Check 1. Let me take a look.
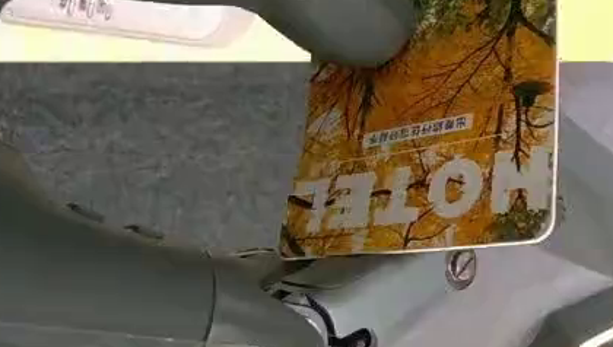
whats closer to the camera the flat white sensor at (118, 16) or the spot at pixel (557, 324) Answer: Looks like the flat white sensor at (118, 16).
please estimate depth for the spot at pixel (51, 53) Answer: I'd say 31.9 centimetres.
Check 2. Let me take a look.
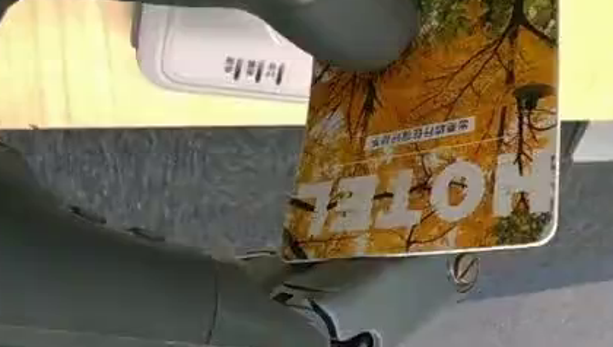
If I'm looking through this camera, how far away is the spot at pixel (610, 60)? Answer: Somewhere near 31.4 centimetres.
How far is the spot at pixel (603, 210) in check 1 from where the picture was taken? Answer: 115.4 centimetres or so.
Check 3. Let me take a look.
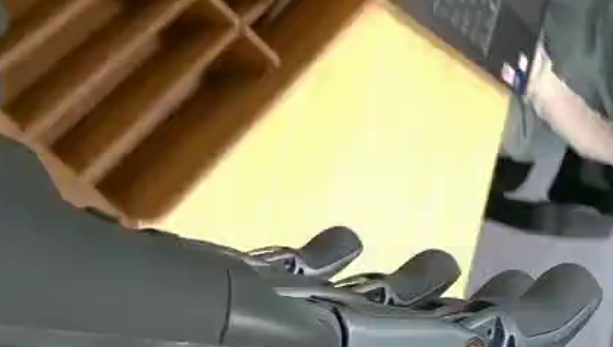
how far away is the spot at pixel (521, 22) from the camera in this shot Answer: Approximately 66.7 centimetres.
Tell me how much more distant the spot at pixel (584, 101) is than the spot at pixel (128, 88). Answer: Close to 62.1 centimetres.
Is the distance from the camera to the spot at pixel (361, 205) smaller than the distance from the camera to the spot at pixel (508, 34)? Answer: Yes.
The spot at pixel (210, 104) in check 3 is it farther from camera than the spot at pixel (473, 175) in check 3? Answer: No.
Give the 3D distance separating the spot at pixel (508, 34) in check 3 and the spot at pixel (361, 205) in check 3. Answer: 26.5 centimetres
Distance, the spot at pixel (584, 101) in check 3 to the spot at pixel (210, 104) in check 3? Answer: Estimated: 79.0 centimetres.
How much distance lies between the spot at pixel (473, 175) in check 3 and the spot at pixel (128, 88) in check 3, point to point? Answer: Approximately 43.7 centimetres.
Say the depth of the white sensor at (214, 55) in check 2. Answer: It's roughly 23.3 centimetres from the lens.
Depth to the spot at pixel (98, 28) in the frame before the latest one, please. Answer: The spot at pixel (98, 28) in the frame before the latest one sits about 21.8 centimetres away.
